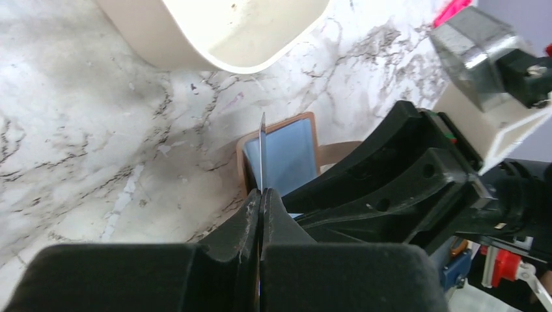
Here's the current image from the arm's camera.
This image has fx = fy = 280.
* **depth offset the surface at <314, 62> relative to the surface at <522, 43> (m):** 0.143
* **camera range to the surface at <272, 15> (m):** 0.187
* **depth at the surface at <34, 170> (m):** 0.145
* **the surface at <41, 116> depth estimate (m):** 0.143
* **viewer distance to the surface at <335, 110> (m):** 0.302
